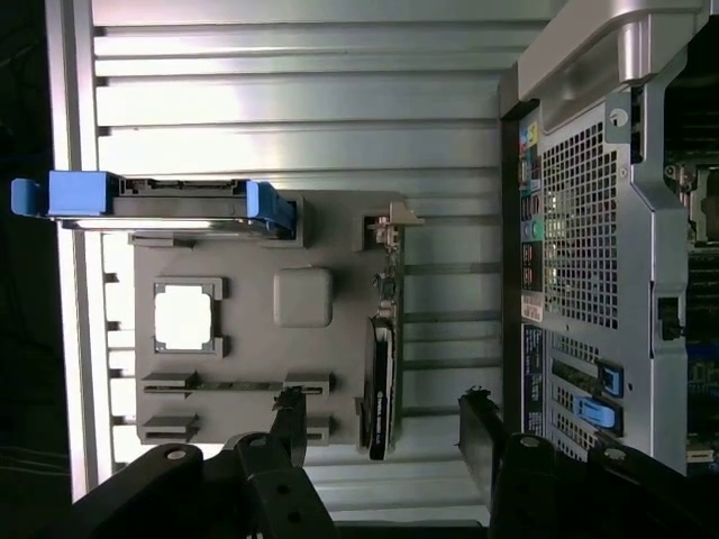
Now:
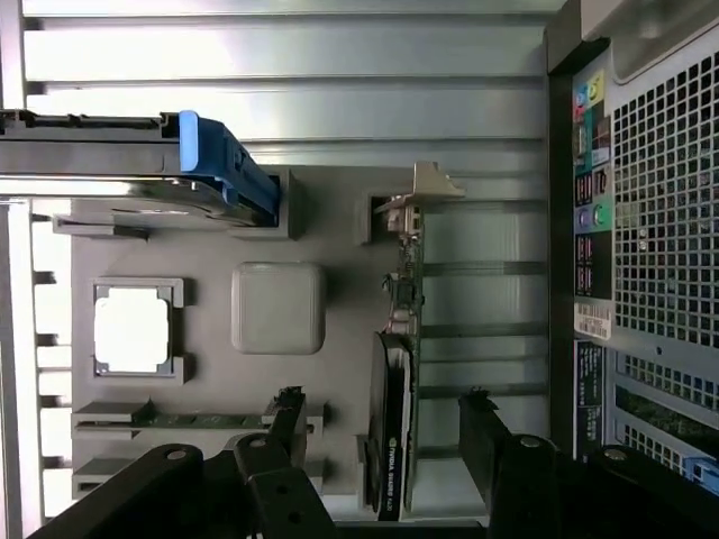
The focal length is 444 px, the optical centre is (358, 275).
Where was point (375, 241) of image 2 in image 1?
[368, 249]
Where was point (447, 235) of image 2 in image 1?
[424, 242]
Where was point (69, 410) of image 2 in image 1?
[132, 380]
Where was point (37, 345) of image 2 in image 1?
[107, 330]
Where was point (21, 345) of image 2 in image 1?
[95, 329]
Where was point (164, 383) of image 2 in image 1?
[207, 358]
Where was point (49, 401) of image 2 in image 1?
[116, 373]
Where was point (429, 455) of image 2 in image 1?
[412, 414]
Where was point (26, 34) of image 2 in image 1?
[97, 89]
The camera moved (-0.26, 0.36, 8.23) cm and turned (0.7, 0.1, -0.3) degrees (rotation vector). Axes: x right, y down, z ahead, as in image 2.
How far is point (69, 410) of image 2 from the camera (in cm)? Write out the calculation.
Same point in image 1: (132, 380)
Lens distortion: small
Without the rotation = (132, 380) rotated by (-0.7, -0.1, 0.3) degrees = (130, 385)
Disparity in x = 130 - 69 = 61 px
Pixels from centre = 130 - 358 = -228 px
Depth = (focal length * move right - pixels from centre * move ahead) / disparity = (444 * (-0.26) - (-228) * 8.23) / 61 = (-115.44 - (-1876.44)) / 61 = 1761 / 61 = 28.9 cm
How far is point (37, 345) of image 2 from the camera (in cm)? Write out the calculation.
Same point in image 1: (107, 330)
Lens distortion: small
Without the rotation = (107, 330) rotated by (-0.7, -0.1, 0.3) degrees = (105, 334)
Disparity in x = 105 - 37 = 68 px
Pixels from centre = 105 - 358 = -253 px
Depth = (focal length * move right - pixels from centre * move ahead) / disparity = (444 * (-0.26) - (-253) * 8.23) / 68 = (-115.44 - (-2082.19)) / 68 = 1966.75 / 68 = 28.9 cm
